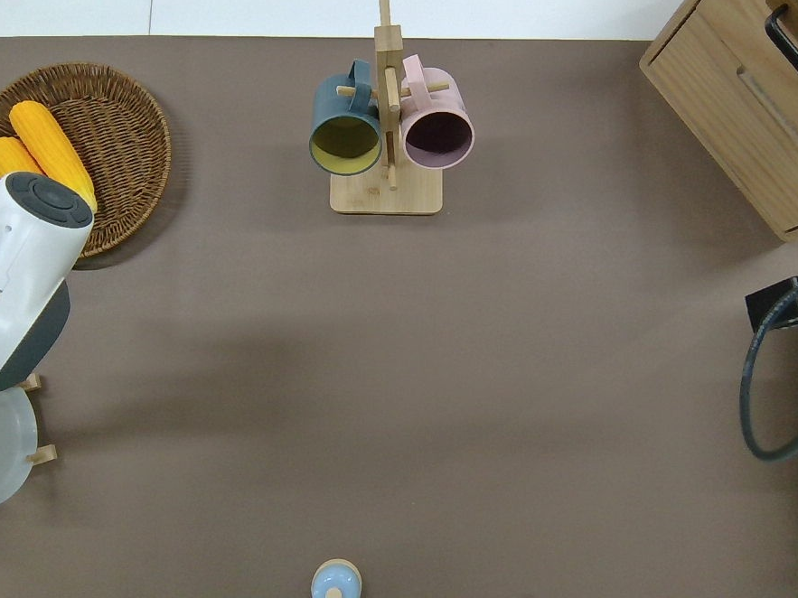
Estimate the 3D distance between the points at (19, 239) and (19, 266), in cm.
2.1
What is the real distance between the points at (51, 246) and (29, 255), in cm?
1.9
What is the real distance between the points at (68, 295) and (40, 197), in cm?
8.3
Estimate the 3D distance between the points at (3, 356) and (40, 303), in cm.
4.7
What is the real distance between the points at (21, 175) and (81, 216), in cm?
5.3
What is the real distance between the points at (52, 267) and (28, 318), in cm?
4.7
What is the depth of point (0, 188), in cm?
48.7
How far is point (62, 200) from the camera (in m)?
0.514
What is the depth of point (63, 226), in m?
0.498
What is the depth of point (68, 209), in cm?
51.1
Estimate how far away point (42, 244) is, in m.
0.486
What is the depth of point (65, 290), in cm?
51.9
